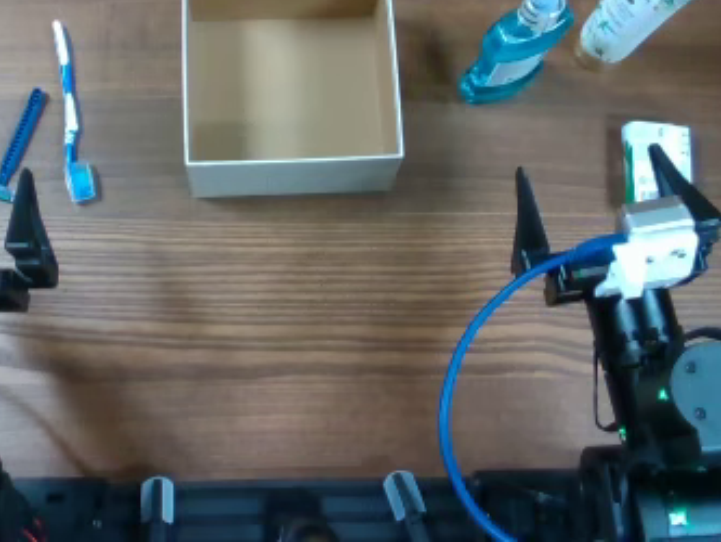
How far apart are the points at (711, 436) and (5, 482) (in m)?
0.467
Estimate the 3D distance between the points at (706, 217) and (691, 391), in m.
0.146
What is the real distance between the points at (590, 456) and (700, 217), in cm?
19.1
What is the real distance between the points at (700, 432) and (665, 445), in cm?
5.3
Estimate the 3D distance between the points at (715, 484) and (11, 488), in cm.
48.4
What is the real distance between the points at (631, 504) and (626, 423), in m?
0.053
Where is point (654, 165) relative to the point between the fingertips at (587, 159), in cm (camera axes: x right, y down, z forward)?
4.9, 0.5, -0.3
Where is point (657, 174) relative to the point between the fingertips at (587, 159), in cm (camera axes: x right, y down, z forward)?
5.1, 1.1, -0.3
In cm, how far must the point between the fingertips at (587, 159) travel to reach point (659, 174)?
5.3
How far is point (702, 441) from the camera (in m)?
0.576
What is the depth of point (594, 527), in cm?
71.8
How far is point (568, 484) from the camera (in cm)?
73.0
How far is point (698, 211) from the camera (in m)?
0.687
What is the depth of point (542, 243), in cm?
69.3
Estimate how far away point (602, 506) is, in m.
0.659
